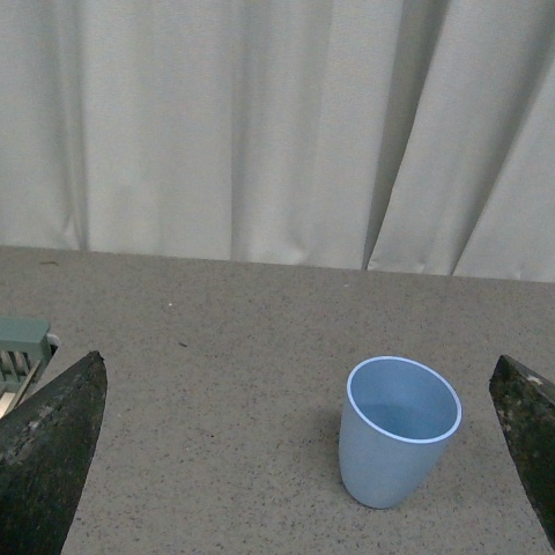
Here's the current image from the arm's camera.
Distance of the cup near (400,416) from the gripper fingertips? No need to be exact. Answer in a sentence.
The cup near (400,416) sits 31 cm from the gripper's fingertips.

